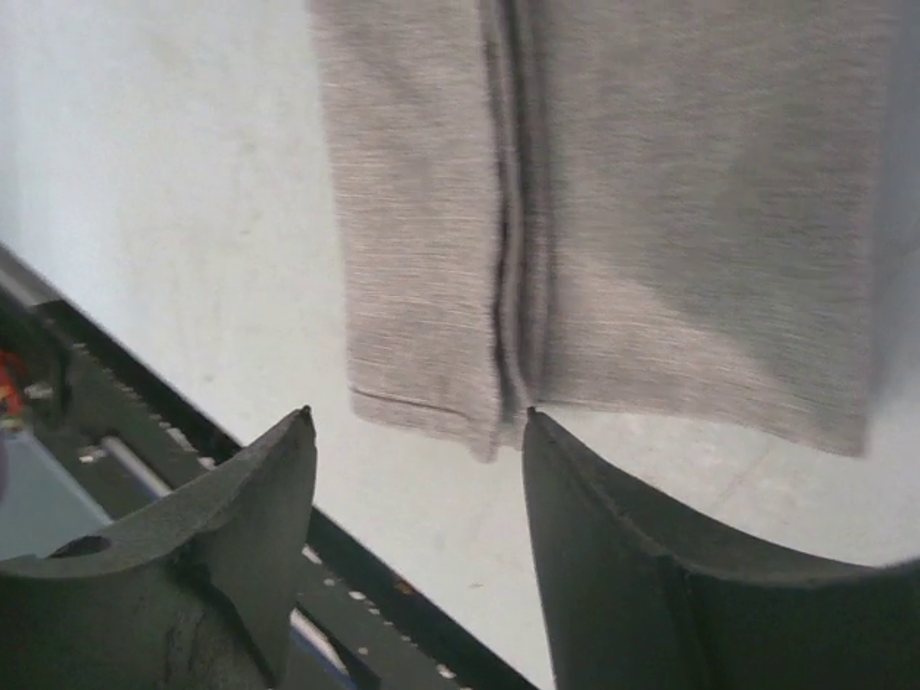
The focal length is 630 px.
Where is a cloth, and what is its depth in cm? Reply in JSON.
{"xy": [602, 154], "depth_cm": 17.9}
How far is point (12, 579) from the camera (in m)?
0.04
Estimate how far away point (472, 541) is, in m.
0.26
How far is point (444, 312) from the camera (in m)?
0.22
